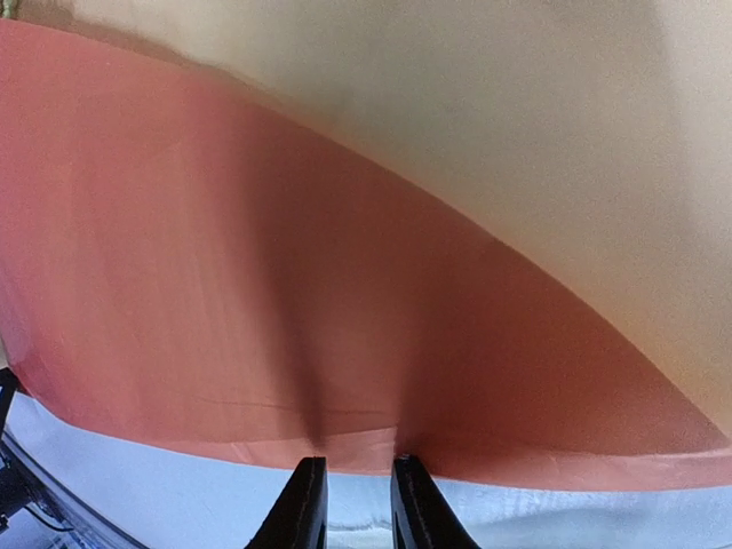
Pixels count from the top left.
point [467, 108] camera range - 2.5 inches.
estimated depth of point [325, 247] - 3.2 inches.
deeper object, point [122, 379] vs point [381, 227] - Point [122, 379].
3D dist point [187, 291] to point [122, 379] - 2.7 inches.
